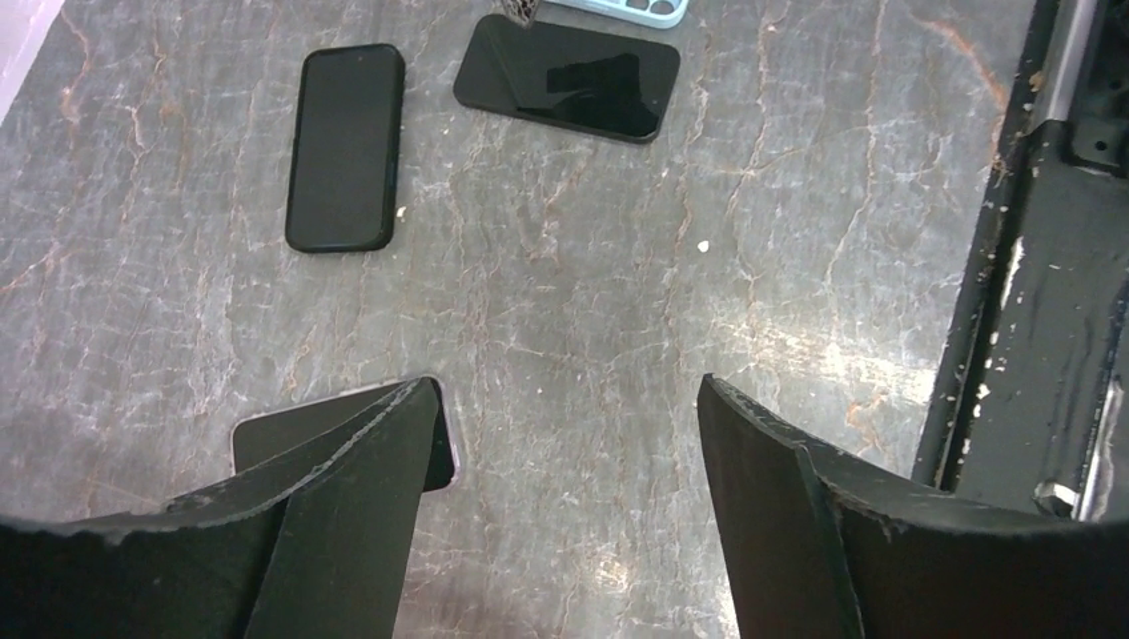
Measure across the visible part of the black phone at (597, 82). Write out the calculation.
True size ≈ 14.6 cm
Edges: (466, 54), (669, 98)
Size in the image = √((669 - 466)² + (98 - 54)²) = 208 px
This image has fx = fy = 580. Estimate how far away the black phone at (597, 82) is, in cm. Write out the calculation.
Depth = focal length × true size / size in the image = 580 × 14.6 / 208 = 40.7 cm
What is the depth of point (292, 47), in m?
0.430
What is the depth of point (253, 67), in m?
0.431
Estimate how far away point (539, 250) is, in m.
0.375
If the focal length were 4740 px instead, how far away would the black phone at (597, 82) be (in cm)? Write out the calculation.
Depth = focal length × true size / size in the image = 4740 × 14.6 / 208 = 332.7 cm
